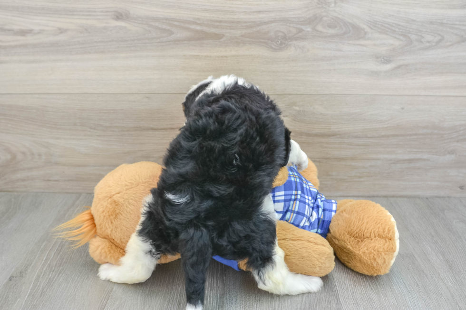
The range from the camera to the brown plush toy at pixel column 299, row 245 is 524 mm.
From the viewpoint, the spot at pixel column 391, row 80 is farther than the spot at pixel column 132, row 190 by approximately 91 mm.
The spot at pixel column 327, row 113 appears at a camera distance of 671 mm.
The estimated depth of the spot at pixel column 75, row 26 from the camera is 619 mm.
